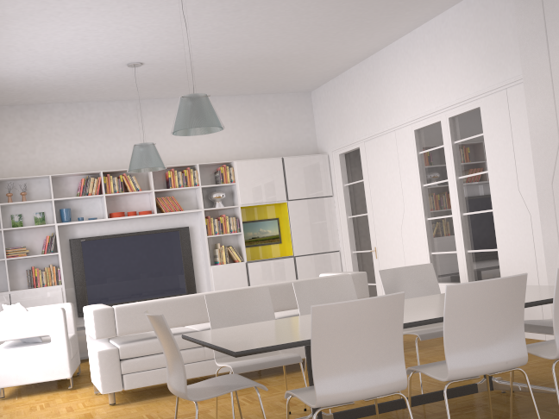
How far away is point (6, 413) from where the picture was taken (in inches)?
269

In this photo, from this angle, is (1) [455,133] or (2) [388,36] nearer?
(1) [455,133]

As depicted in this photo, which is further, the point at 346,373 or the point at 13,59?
the point at 13,59

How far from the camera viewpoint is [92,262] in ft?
34.4

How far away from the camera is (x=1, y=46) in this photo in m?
7.75

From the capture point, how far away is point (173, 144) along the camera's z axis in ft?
36.6

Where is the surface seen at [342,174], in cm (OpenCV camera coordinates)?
(93, -51, 1118)

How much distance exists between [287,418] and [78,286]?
712 cm

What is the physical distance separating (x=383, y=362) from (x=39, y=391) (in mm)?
5319

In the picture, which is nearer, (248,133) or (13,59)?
(13,59)

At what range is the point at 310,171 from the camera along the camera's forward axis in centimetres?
1142

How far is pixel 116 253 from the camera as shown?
10.6 m

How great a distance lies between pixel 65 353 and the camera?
7660 millimetres

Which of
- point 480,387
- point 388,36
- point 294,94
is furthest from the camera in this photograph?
point 294,94

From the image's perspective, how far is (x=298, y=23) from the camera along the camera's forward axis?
8132mm

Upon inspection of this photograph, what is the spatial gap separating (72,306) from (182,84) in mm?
3428

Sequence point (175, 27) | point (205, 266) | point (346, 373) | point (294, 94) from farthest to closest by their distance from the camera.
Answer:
point (294, 94), point (205, 266), point (175, 27), point (346, 373)

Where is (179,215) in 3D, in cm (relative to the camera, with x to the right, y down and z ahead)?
(-143, 8, 1101)

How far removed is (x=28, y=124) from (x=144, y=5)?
4200mm

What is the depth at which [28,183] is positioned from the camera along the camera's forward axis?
10359 mm

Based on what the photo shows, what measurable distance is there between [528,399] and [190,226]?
681 centimetres

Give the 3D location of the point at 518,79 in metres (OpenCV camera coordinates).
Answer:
(2.25, -1.22, 7.20)

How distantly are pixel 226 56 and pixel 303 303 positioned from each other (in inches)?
177
